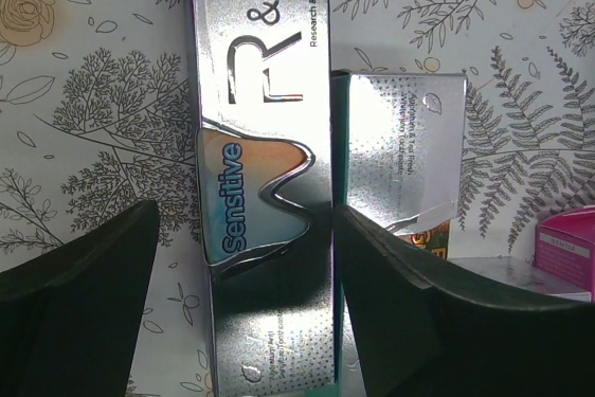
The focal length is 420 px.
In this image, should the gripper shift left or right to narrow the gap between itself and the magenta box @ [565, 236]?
right

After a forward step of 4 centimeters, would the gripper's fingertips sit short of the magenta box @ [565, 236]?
nope

